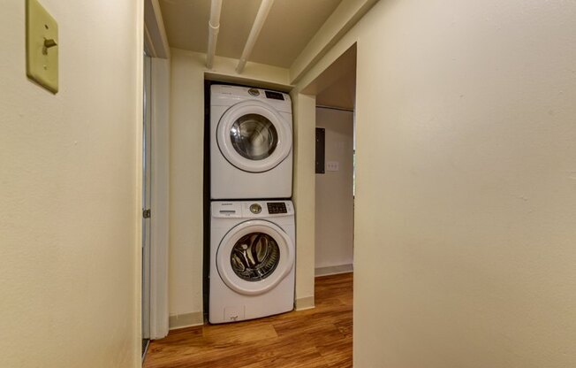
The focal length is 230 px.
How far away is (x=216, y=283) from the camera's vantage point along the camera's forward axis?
1749 millimetres

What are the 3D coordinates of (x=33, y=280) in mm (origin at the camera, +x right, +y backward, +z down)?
(-380, -344, 144)

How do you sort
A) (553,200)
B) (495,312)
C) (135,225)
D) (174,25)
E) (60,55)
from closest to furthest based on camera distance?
(60,55), (553,200), (495,312), (135,225), (174,25)

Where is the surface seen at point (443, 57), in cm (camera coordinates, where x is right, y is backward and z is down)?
(53, -79, -43)

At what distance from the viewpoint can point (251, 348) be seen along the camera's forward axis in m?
1.52

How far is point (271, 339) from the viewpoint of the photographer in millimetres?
1618

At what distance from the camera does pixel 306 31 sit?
153 centimetres

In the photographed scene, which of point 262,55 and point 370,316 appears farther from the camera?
point 262,55

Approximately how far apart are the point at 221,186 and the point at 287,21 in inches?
48.2

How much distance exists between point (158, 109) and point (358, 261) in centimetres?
163

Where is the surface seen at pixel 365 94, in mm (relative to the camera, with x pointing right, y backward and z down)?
(396, -1181, -460)

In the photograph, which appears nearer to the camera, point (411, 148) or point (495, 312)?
point (495, 312)

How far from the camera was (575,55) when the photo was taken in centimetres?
50

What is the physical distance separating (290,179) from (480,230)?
146 cm

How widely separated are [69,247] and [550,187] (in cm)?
105

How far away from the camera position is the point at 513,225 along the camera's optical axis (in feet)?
1.98

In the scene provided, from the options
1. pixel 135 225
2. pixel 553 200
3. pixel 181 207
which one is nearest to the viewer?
pixel 553 200

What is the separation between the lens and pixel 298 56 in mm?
1844

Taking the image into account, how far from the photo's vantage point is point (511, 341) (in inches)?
23.9

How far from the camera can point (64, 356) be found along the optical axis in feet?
1.38

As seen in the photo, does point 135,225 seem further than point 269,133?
No

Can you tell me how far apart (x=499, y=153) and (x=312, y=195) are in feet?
4.90

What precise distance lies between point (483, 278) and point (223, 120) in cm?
175
